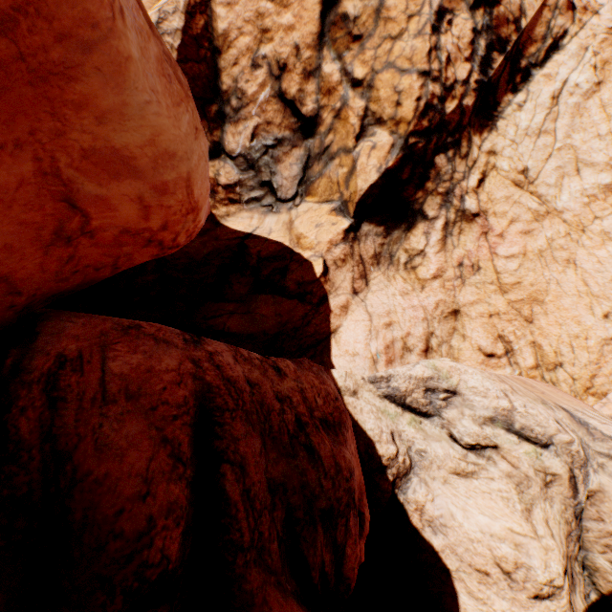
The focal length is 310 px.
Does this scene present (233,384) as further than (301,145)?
No

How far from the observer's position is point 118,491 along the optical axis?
322cm

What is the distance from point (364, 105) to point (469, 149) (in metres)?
4.79

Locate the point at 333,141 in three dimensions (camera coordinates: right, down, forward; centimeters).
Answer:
(116, -702, 1303)

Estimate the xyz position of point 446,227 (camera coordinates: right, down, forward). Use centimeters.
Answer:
(605, -341, 1321)

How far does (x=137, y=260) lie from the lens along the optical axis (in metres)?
6.31

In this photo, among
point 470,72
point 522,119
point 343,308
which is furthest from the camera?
point 522,119

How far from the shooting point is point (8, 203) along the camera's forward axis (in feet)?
10.5

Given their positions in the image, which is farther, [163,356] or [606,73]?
[606,73]

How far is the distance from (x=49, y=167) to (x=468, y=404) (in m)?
10.2

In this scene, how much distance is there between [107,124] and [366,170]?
10.7m

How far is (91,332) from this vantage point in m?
5.11

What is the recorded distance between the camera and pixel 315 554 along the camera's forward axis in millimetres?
4516

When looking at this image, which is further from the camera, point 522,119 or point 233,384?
point 522,119

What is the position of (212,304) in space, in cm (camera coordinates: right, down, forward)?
(-333, -5, 1095)

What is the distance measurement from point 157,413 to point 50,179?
10.1 ft

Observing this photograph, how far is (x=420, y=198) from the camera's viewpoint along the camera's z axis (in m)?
13.3

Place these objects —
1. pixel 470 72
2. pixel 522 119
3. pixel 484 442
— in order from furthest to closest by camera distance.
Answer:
pixel 522 119
pixel 470 72
pixel 484 442

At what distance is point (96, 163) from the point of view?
3838mm

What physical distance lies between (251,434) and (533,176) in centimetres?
1617

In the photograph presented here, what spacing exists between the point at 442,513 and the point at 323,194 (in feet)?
40.7

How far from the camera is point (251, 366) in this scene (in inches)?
246

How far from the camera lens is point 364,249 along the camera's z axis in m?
13.2
